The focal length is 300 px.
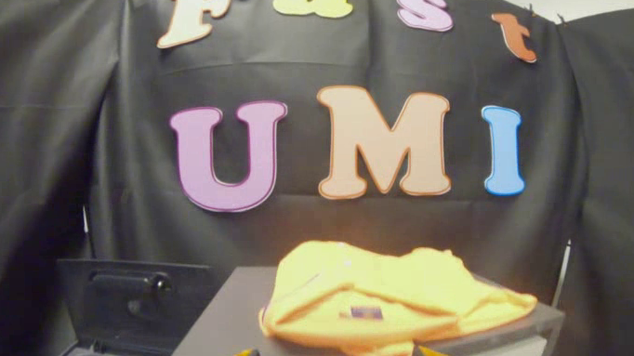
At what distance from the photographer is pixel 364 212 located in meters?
0.733

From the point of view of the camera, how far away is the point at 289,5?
0.745 m

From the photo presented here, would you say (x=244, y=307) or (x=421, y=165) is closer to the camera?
(x=244, y=307)

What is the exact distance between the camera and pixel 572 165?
2.614ft

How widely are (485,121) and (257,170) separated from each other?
2.113 feet

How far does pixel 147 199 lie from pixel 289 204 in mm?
378

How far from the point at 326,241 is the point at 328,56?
545mm

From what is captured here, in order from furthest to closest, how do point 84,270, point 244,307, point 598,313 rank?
point 598,313 > point 84,270 > point 244,307

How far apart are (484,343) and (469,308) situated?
43 millimetres

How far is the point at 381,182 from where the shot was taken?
0.735 meters

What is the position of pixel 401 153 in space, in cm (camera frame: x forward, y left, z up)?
(74.2, -20.7, 7.4)

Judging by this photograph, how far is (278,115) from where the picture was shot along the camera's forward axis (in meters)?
0.727

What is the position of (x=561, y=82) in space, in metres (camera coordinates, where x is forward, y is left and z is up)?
(0.804, -0.862, 0.466)

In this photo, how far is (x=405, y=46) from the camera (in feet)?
2.505

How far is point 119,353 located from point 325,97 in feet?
2.705

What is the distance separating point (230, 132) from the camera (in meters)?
0.723

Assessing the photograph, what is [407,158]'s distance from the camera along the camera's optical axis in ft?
2.440

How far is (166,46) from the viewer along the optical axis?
71.8 cm

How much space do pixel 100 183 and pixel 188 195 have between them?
27.2 cm

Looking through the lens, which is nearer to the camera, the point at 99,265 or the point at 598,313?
the point at 99,265

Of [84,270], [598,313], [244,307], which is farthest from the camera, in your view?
[598,313]

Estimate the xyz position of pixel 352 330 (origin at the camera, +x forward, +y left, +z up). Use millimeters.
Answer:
(190, -24, -124)

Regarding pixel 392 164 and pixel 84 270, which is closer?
pixel 84 270
